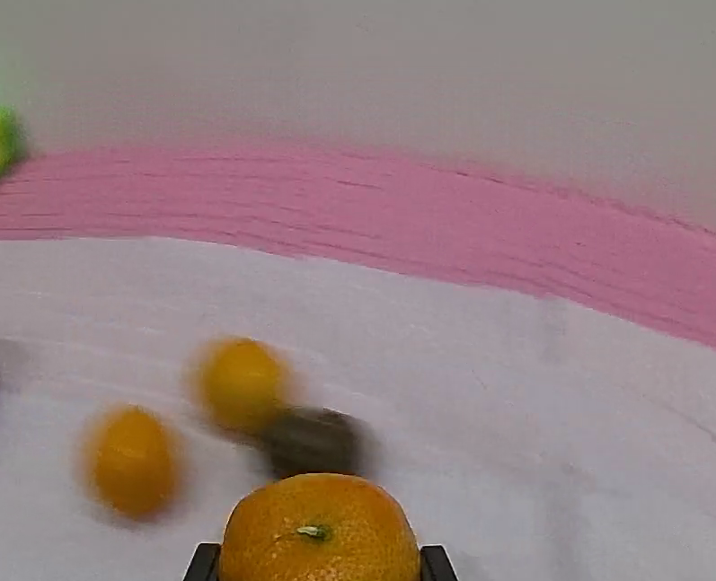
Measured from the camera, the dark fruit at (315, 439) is 0.180 metres away.
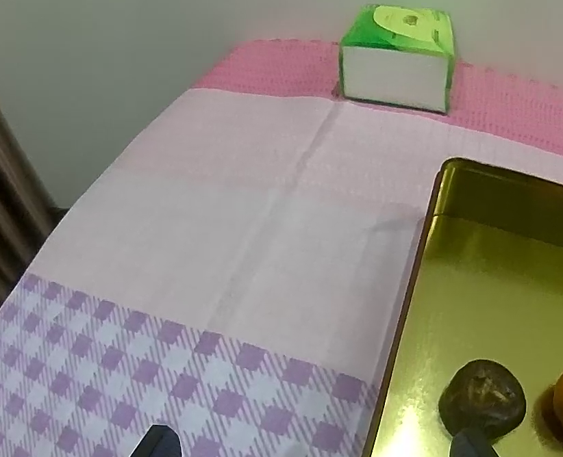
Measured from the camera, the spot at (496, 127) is 0.334 metres away.
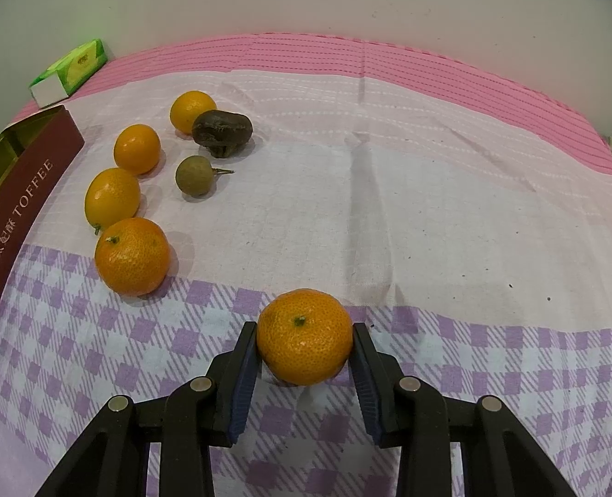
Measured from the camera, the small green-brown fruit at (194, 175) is 0.153 metres away.
